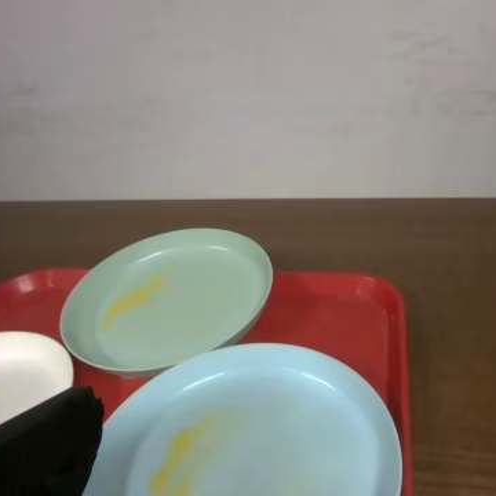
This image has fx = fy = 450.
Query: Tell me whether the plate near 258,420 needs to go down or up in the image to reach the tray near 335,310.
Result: up
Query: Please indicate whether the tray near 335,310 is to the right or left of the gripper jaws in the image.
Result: right
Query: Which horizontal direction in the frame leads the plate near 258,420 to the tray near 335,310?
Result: right
